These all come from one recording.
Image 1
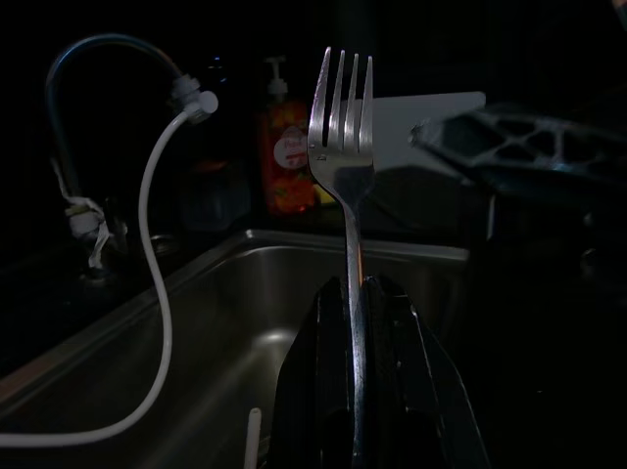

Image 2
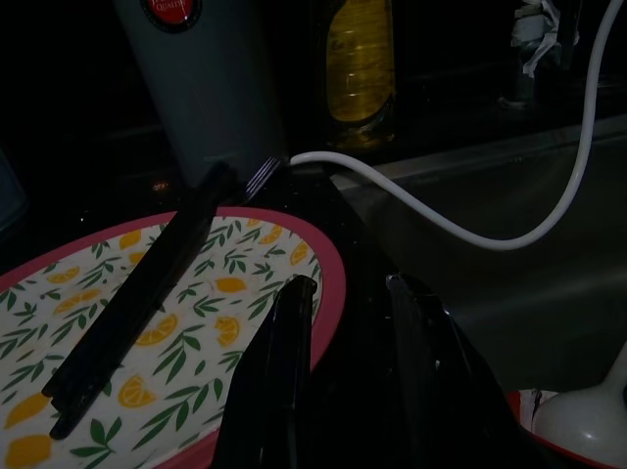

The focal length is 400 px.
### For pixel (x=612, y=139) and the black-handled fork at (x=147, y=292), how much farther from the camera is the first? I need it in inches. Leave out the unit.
8.6

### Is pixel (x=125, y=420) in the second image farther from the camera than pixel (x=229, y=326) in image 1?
no

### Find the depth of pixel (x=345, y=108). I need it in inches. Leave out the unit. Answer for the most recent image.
16.6

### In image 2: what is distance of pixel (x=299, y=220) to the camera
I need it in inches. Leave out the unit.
9.4

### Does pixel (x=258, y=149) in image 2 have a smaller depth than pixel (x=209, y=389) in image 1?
yes

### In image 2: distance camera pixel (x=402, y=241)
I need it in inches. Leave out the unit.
16.0

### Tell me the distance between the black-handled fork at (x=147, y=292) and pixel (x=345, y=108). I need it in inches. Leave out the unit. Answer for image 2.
11.5

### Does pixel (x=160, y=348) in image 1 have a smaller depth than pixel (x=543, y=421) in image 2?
no

